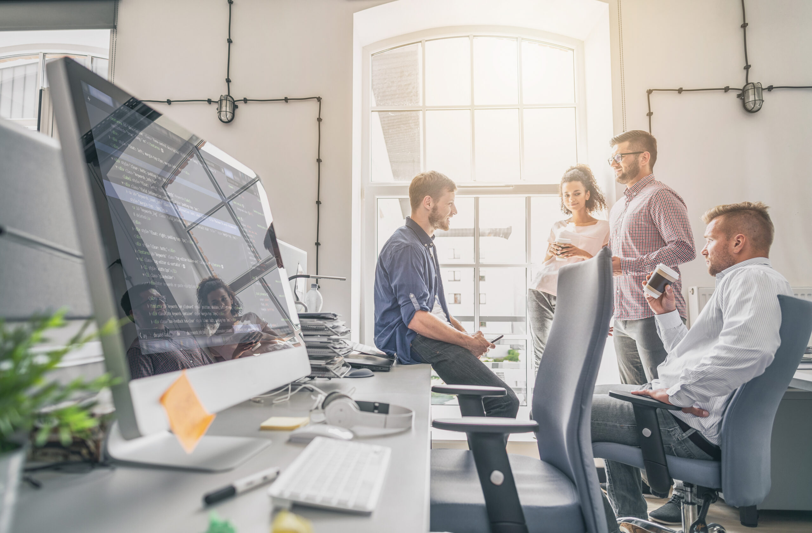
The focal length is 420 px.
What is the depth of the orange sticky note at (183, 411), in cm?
50.1
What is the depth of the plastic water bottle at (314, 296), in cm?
181.4
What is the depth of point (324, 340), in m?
1.284
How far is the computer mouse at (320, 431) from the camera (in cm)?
67.7
